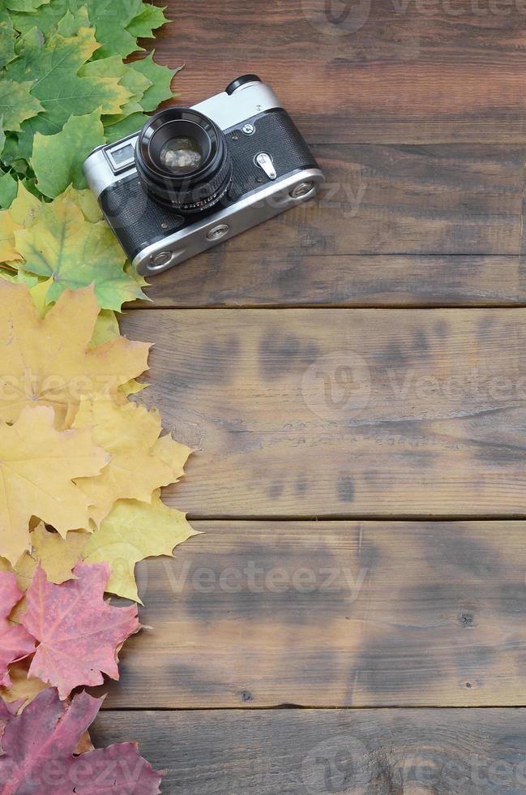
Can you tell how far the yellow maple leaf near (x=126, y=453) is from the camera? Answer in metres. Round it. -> around 0.80 metres
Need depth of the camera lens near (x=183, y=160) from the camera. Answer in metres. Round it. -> around 0.79 metres
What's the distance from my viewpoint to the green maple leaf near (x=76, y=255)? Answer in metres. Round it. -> around 0.82 metres
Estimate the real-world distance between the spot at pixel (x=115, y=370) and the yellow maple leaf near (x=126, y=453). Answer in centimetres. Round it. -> around 6 centimetres
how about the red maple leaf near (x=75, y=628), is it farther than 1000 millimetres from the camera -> no
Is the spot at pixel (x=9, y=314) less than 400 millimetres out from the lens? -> no
